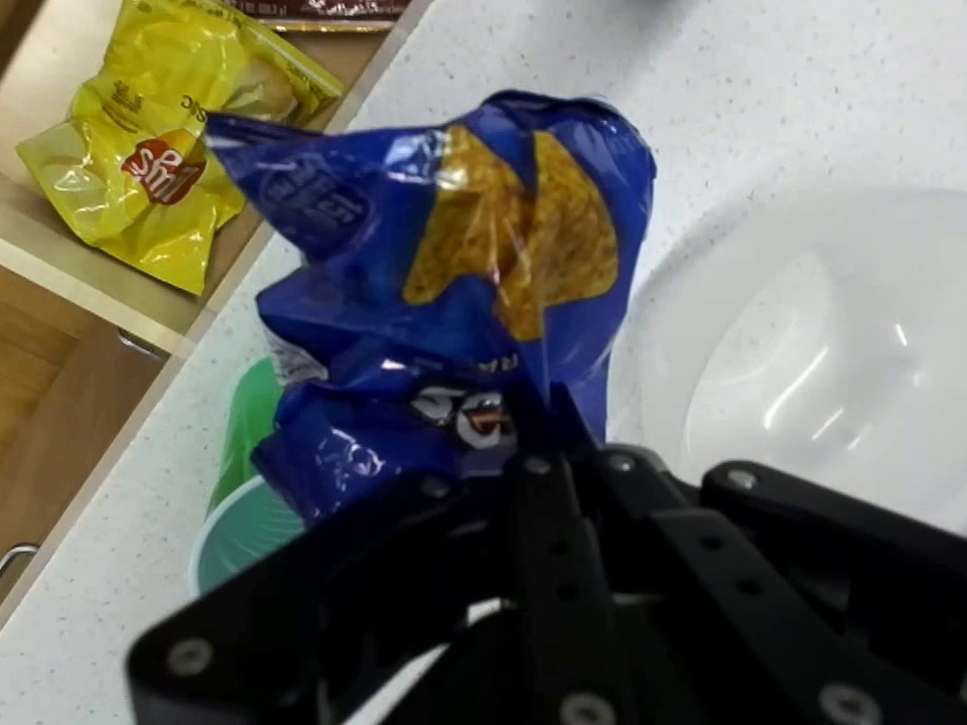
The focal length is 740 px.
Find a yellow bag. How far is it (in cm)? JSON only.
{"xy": [139, 189], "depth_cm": 42.9}
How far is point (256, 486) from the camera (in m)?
0.24
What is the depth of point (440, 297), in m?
0.14
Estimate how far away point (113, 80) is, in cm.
41.8
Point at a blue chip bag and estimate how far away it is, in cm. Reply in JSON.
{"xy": [465, 223], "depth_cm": 13.1}
